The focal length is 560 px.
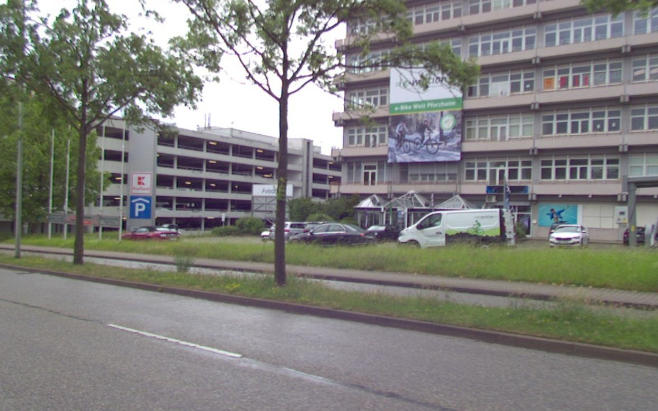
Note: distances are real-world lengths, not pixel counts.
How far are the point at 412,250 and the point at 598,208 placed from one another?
3782 centimetres

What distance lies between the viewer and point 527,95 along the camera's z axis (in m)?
55.7

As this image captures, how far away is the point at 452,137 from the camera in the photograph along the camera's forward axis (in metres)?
58.2

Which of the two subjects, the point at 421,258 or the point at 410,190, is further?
the point at 410,190

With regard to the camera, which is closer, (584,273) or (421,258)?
(584,273)

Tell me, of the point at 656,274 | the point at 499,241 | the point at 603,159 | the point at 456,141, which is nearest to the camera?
the point at 656,274

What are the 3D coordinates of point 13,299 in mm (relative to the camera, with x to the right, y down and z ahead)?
(-6537, 1904, 11233)

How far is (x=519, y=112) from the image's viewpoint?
5580 cm

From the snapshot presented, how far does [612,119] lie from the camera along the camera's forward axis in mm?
51786

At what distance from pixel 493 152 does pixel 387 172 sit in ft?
40.9

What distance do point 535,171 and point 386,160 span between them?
53.0 ft

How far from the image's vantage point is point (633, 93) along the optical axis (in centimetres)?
4977

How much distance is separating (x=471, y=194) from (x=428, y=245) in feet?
114

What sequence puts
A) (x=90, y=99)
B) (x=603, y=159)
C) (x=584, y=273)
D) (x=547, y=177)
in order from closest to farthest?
1. (x=584, y=273)
2. (x=90, y=99)
3. (x=603, y=159)
4. (x=547, y=177)

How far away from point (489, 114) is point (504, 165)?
5.25 metres

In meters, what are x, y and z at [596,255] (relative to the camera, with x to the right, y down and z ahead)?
(8.45, 1.55, 17.96)

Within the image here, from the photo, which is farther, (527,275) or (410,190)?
(410,190)

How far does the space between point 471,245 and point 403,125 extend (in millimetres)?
42499

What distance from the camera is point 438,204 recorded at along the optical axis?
6007cm

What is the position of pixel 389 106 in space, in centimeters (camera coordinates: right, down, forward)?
(673, -1066, 6221)

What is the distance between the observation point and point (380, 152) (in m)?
62.9

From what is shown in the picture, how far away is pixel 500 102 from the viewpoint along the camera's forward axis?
184 feet

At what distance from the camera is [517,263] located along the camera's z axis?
699 inches
